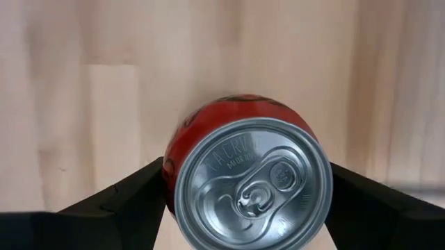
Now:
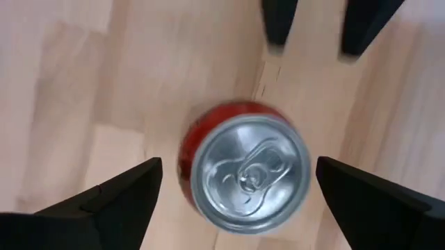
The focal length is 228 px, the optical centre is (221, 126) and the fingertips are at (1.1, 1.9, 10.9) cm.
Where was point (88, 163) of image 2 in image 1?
[92, 105]
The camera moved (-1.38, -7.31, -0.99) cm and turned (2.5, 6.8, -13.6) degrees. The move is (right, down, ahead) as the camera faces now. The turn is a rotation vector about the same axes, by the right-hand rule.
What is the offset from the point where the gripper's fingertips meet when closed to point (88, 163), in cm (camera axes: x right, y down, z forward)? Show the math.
Same point in image 1: (92, 105)
Lens distortion: small
Corrected for the turn = (92, 105) rotated by (-2.5, -6.8, 13.6) degrees = (63, 79)
Parallax in y = 79 - 163 = -84 px
Pixels from centre = 79 - 126 = -47 px
Depth = (focal length * move down - pixels from centre * move ahead) / parallax = (228 * (-7.31) - (-47) * (-0.99)) / (-84) = (-1666.68 - 46.53) / (-84) = -1713.21 / (-84) = 20.4 cm
Right of the camera ~ -12.0 cm
Down from the camera ~ 3.4 cm
Offset = (right, down, depth) - fingertips = (-12.0, 3.4, 20.4) - (1.1, 1.9, 10.9) = (-13.1, 1.5, 9.5) cm
Between the fingers? no
